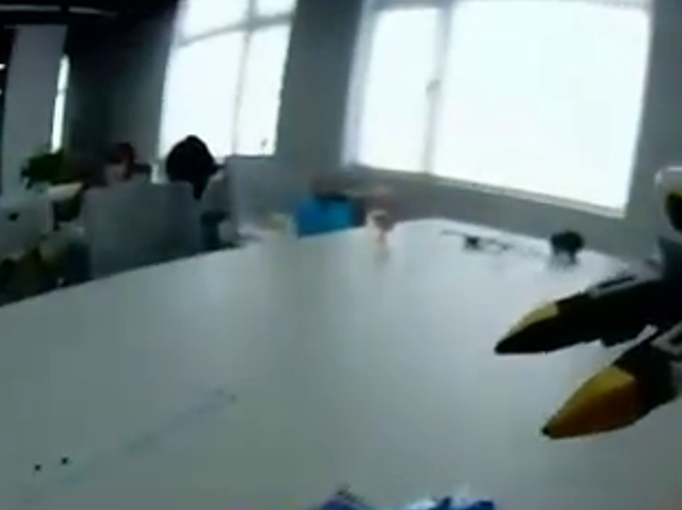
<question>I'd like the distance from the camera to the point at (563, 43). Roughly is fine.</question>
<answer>7 feet.</answer>
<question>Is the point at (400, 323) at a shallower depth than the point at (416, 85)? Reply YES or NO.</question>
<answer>YES.</answer>
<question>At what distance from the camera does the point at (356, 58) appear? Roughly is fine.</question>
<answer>9 feet.</answer>
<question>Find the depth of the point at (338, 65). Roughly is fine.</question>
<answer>9 feet.</answer>
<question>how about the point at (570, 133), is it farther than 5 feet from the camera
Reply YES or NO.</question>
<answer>YES.</answer>
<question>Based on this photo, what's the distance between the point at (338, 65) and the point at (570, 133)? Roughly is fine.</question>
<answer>5 feet.</answer>
